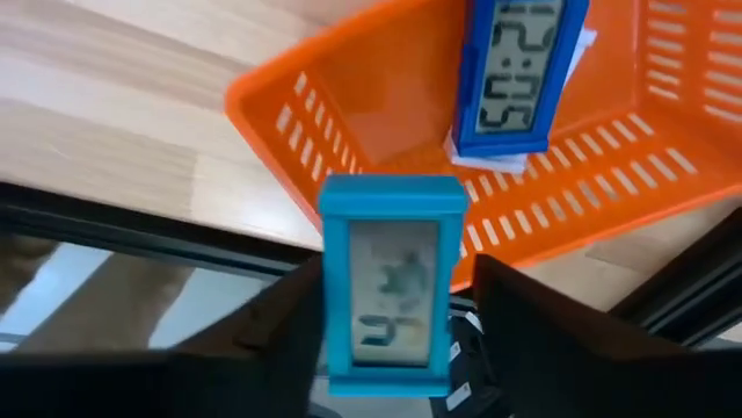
Which appears later when sweeping across the photo from left to right, the blue clock at pixel <523, 70> or the small teal clock at pixel <392, 289>?
Answer: the blue clock
Hauling the blue clock at pixel <523, 70> over to the small teal clock at pixel <392, 289>, which side of the blue clock at pixel <523, 70> is the trailing side, right or left?
Answer: right
Which of the small teal clock at pixel <392, 289> or the blue clock at pixel <523, 70> would a wiper moving upward from the image's bottom border reach sooner?
Answer: the small teal clock
